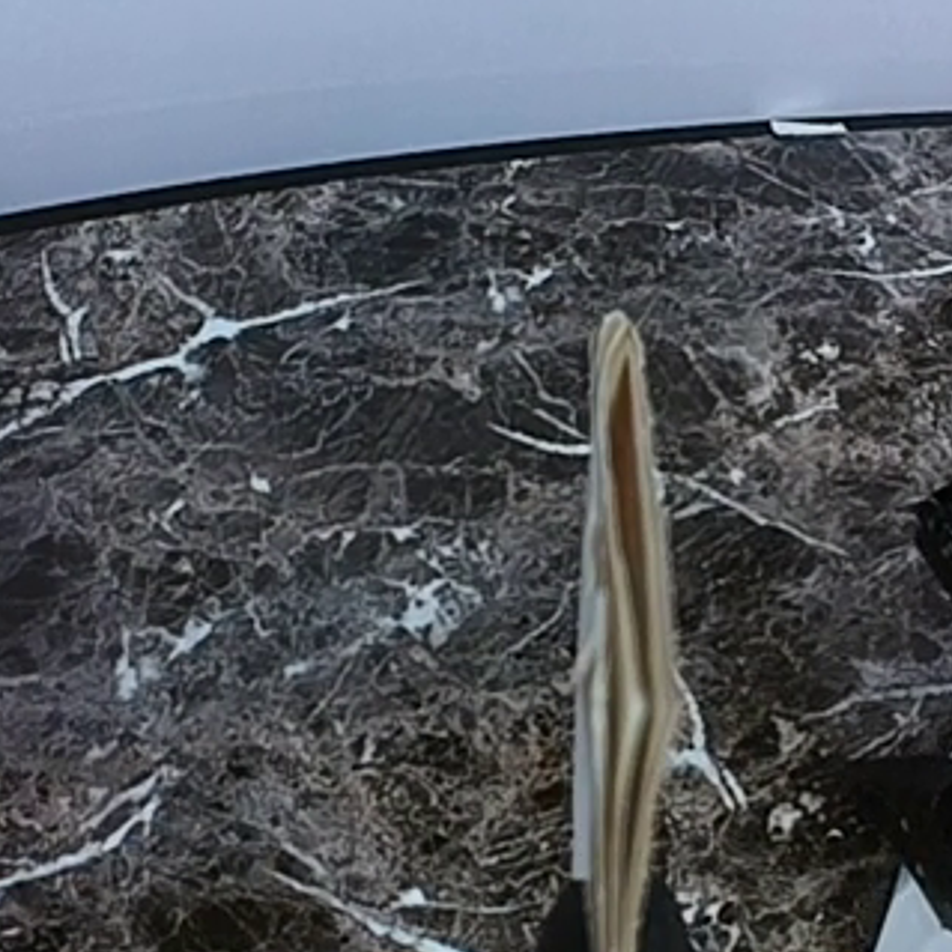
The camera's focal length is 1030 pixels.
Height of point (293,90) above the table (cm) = 3.9
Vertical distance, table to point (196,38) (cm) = 7.7
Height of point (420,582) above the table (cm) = 0.0
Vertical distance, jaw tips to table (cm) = 25.5
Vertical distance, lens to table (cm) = 35.7
